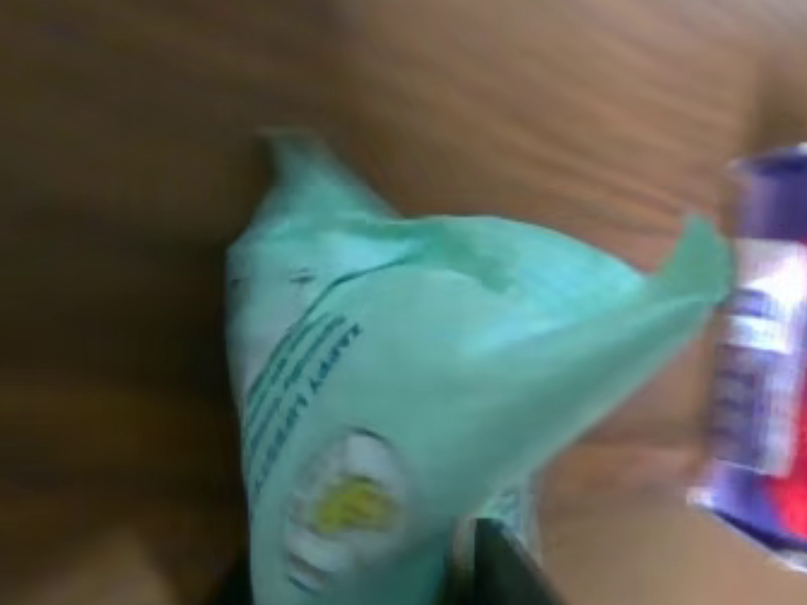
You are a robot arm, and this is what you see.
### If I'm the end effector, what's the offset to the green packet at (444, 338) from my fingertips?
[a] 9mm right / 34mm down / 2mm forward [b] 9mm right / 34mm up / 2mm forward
[b]

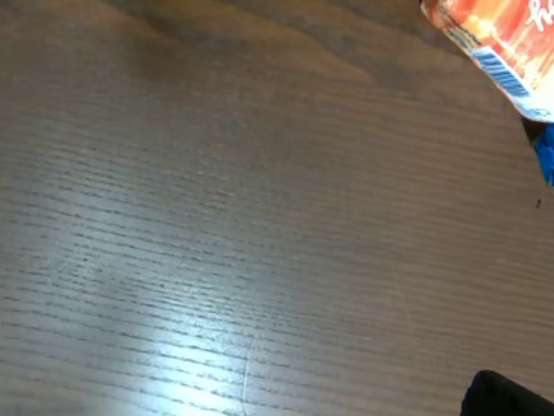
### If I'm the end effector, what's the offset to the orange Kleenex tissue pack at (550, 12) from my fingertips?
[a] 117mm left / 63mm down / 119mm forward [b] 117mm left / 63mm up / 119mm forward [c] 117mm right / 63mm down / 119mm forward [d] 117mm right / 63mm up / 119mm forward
[d]

